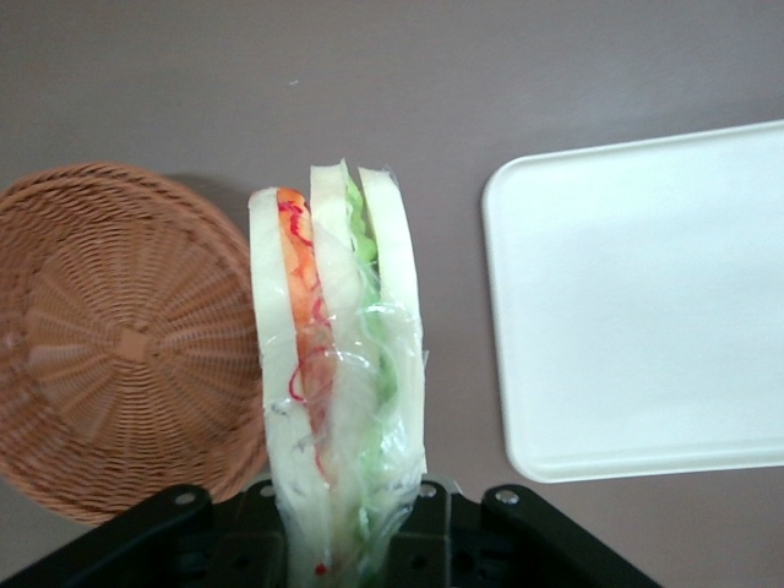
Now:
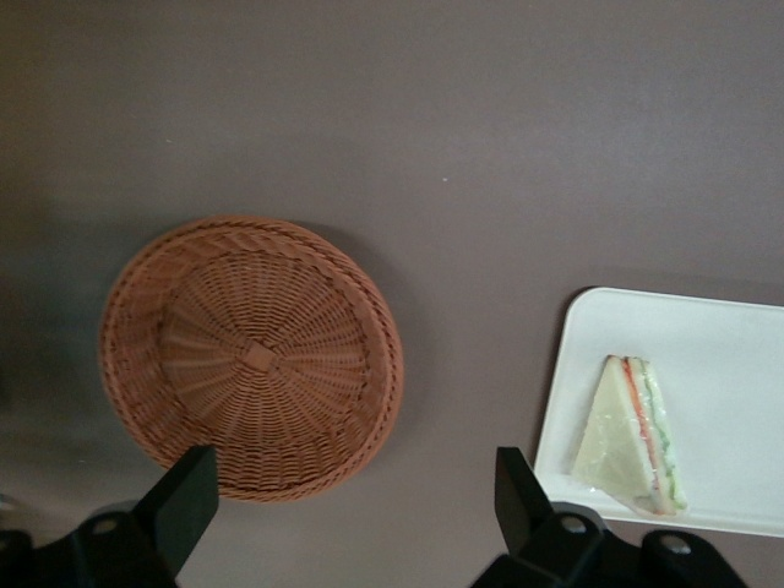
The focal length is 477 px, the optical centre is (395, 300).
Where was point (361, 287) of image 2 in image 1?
[202, 215]
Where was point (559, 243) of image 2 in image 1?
[450, 119]
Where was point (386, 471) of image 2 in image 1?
hidden
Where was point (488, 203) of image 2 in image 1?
[350, 95]
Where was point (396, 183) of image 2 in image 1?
[239, 100]
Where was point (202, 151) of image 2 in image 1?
[27, 124]
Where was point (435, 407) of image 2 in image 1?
hidden
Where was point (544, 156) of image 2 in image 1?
[400, 18]
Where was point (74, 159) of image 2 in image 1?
out of view
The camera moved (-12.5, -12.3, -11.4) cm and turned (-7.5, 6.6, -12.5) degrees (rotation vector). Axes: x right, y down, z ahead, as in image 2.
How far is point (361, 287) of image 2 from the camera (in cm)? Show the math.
Match in image 1: (202, 215)
Lens distortion: small
Without the rotation = (202, 215) rotated by (7.5, -6.6, 12.5) degrees = (159, 92)
Disparity in x = 159 − 361 = -202 px
Pixels from centre = 159 − 395 = -236 px
Depth = (focal length × move right − pixels from centre × move ahead) ÷ disparity = (477 × (-12.5) − (-236) × (-11.4)) ÷ (-202) = (-5962.5 − 2690.4) ÷ (-202) = -8652.9 ÷ (-202) = 42.8 cm
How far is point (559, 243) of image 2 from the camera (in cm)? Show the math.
Match in image 1: (450, 119)
Lens distortion: small
Without the rotation = (450, 119) rotated by (7.5, -6.6, 12.5) degrees = (443, 58)
Disparity in y = 58 − 243 = -185 px
Pixels from centre = 58 − 300 = -242 px
Depth = (focal length × move down − pixels from centre × move ahead) ÷ disparity = (477 × (-12.3) − (-242) × (-11.4)) ÷ (-185) = (-5867.1 − 2758.8) ÷ (-185) = -8625.9 ÷ (-185) = 46.6 cm
